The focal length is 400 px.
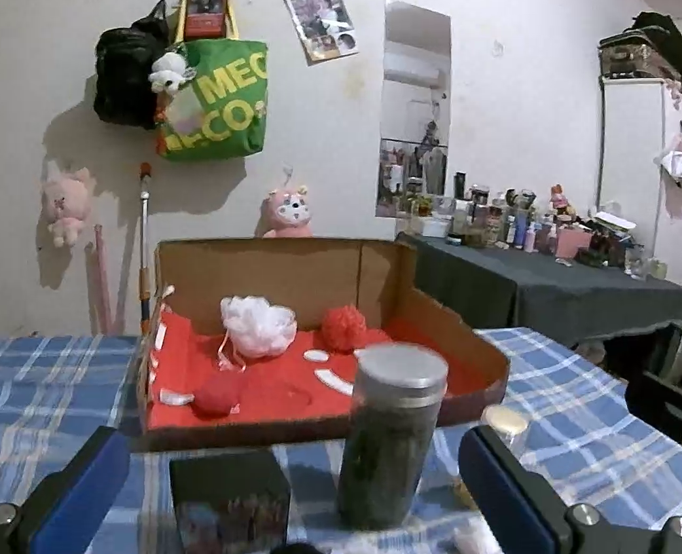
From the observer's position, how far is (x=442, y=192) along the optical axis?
155.1 cm

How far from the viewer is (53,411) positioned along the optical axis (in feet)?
1.024

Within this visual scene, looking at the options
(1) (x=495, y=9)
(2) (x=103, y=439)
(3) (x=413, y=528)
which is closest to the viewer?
(2) (x=103, y=439)

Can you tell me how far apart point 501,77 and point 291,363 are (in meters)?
1.624

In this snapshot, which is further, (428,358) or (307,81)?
(307,81)

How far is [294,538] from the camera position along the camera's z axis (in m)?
0.230

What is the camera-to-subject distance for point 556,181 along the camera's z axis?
1.734 m

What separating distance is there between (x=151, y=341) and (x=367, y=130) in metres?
1.224

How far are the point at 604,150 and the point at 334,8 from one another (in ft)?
5.059

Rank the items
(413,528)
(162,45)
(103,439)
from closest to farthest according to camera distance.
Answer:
(103,439), (413,528), (162,45)

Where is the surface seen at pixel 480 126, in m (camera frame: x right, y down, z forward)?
(0.594, -0.632, 1.534)

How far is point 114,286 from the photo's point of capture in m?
1.241

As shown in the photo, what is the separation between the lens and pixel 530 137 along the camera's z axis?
64.05 inches

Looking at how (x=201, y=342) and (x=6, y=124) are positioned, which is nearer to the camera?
(x=201, y=342)

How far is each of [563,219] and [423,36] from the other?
3.142 ft

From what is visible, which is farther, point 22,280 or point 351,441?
point 22,280

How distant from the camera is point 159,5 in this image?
40.56 inches

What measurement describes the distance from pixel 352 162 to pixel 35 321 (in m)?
1.313

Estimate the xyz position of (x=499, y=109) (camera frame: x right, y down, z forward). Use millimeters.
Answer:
(696, -728, 1542)

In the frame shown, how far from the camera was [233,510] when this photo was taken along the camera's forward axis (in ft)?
0.629

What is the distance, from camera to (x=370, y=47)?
1315 millimetres

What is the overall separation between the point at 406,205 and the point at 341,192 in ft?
0.860

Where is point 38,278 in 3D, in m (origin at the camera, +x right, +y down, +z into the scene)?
(-1.067, -0.019, 1.137)
